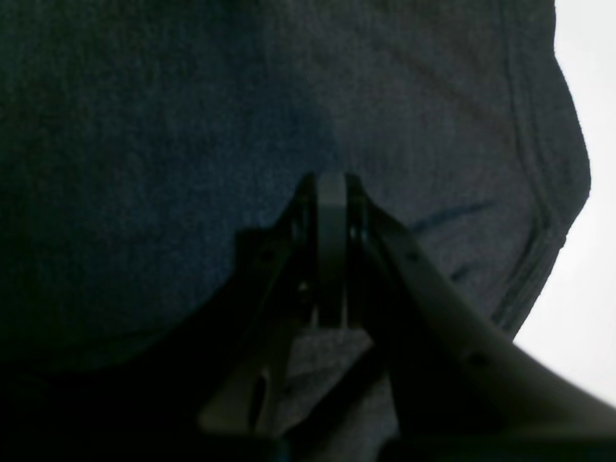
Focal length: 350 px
Tell me how far into the scene point (108, 47) sits, measured from the camera.
Answer: 13.0cm
Tell me how far into the scene point (568, 330) sits, measured from the camera.
Answer: 16.5cm
Tell me how far into the scene point (336, 262) sits, measured from the camera.
Answer: 9.1cm
Tell me how far into the scene point (17, 32) sits, measured from the camera.
Answer: 12.7cm
Tell me how far into the scene point (317, 126) sits, measured from the camera.
Answer: 14.0cm
Tell me how far into the scene point (88, 193) sits, measured from the camera.
Answer: 13.7cm
Point (108, 47) and point (336, 262): distance?
Answer: 11.4cm
What's the as-the-crow-flies distance from point (88, 193) to point (610, 220)?
Answer: 22.9cm
